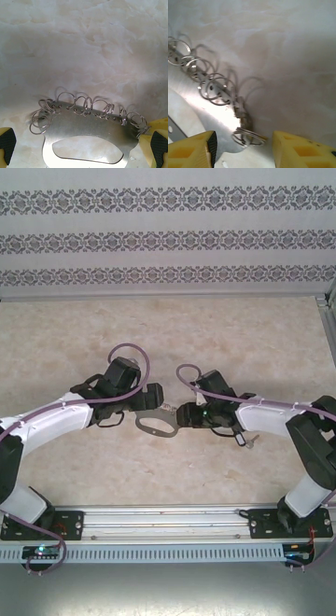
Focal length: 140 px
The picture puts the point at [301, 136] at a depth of 0.09 m.
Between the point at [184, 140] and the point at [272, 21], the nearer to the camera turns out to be the point at [184, 140].
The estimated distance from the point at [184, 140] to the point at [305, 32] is 0.10 m.
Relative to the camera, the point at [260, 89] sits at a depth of 0.10 m.
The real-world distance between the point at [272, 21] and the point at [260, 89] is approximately 0.05 m.
